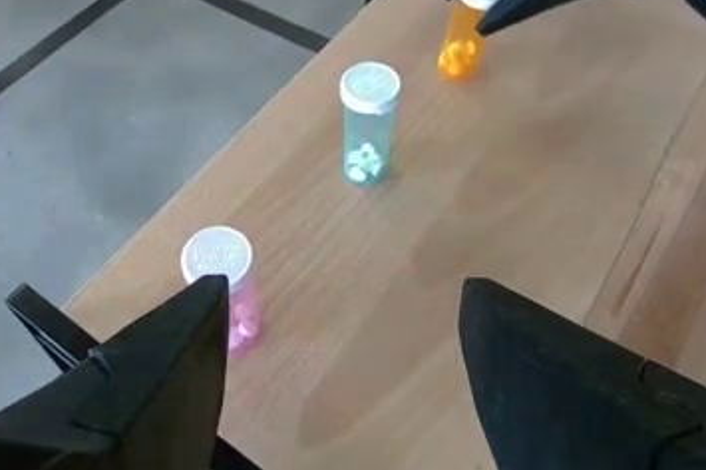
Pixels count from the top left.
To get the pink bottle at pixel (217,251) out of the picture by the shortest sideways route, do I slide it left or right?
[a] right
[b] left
b
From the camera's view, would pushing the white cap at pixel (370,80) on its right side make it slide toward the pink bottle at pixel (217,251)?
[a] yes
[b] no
a
